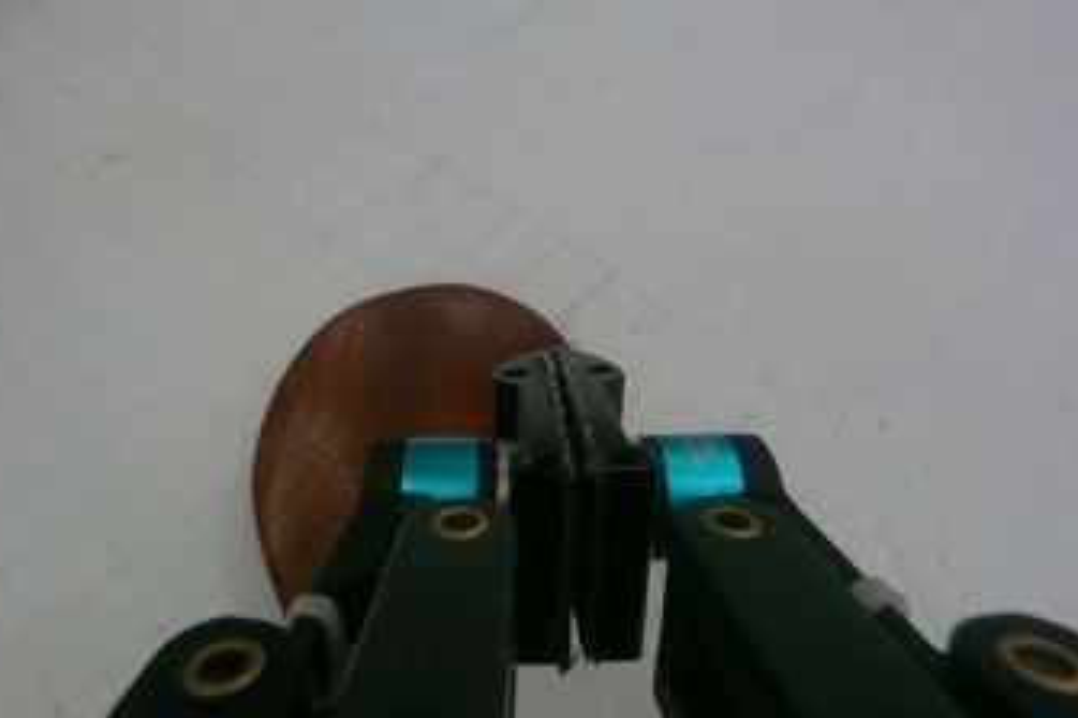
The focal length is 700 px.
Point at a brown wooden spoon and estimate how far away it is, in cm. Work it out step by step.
Position in the image: (387, 378)
Edge pixels: (255, 509), (502, 297)
Apparent size = √((502 − 255)² + (509 − 297)²) = 326 px
Physical size ≈ 7.5 cm
Distance from the camera = focal length × physical size ÷ apparent size = 700 × 7.5 ÷ 326 = 16.1 cm
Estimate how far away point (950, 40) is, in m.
0.244
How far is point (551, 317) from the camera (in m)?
0.187
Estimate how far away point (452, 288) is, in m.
0.175
